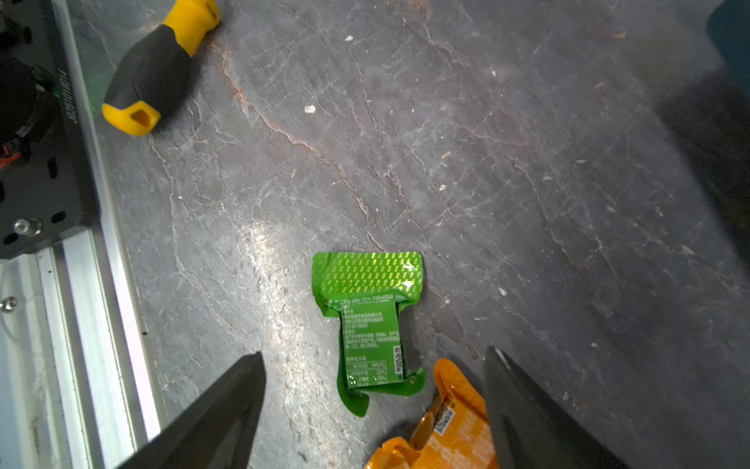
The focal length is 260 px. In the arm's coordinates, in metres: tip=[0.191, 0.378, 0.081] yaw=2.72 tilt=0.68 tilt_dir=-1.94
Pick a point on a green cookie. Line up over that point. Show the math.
Green cookie: pixel (369, 337)
Going straight down, the gripper lands at: (374, 347)
Error right in the image ≈ -0.002 m
Error up in the image ≈ 0.005 m
Image right, in the arm's axes = (cos(yaw), sin(yaw)) = (cos(2.72), sin(2.72)) = (-0.912, 0.409)
Image up, in the arm's axes = (-sin(yaw), cos(yaw)) = (-0.409, -0.912)
Move = error right × image right + error up × image up = -0.002 × (-0.912, 0.409) + 0.005 × (-0.409, -0.912) = (0.000, -0.005) m
New position = tip + move = (0.191, 0.378) + (0.000, -0.005) = (0.191, 0.373) m
Distance to move = √(0.000² + (-0.005)²) = 0.005 m
Lined up before the move (within 0.02 m)? 0.005 < 0.02, so yes
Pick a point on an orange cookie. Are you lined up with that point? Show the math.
Orange cookie: pixel (446, 430)
Going straight down, the gripper lands at: (374, 347)
Error right in the image ≈ 0.038 m
Error up in the image ≈ -0.038 m
Image right, in the arm's axes = (cos(yaw), sin(yaw)) = (cos(2.72), sin(2.72)) = (-0.912, 0.409)
Image up, in the arm's axes = (-sin(yaw), cos(yaw)) = (-0.409, -0.912)
Move = error right × image right + error up × image up = 0.038 × (-0.912, 0.409) + (-0.038) × (-0.409, -0.912) = (-0.019, 0.050) m
New position = tip + move = (0.191, 0.378) + (-0.019, 0.050) = (0.172, 0.428) m
Distance to move = √((-0.019)² + 0.050²) = 0.053 m
Lined up (within 0.02 m)? 0.053 ≥ 0.02, so no
